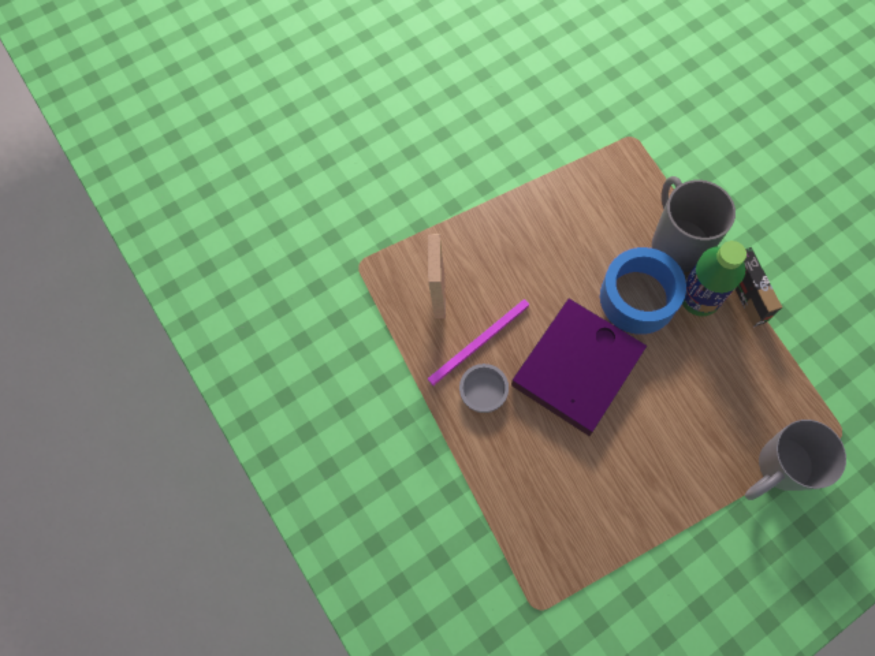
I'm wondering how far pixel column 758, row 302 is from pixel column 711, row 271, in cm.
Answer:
Approx. 10 cm
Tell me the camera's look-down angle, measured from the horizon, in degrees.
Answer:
Approx. 70°
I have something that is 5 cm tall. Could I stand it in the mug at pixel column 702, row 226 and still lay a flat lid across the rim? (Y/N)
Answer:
Y
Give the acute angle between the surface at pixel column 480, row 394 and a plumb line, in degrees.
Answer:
Approx. 90°
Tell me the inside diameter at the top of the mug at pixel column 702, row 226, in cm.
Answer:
Approx. 8 cm
